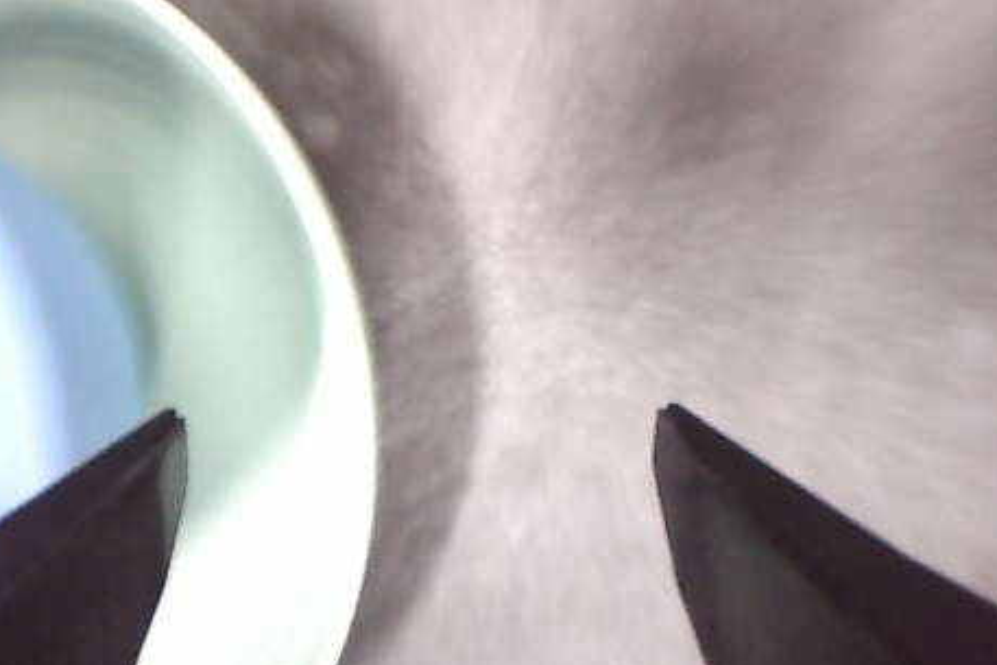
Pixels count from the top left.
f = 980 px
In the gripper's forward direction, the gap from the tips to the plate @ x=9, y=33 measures 12 cm.
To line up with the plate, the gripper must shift left.
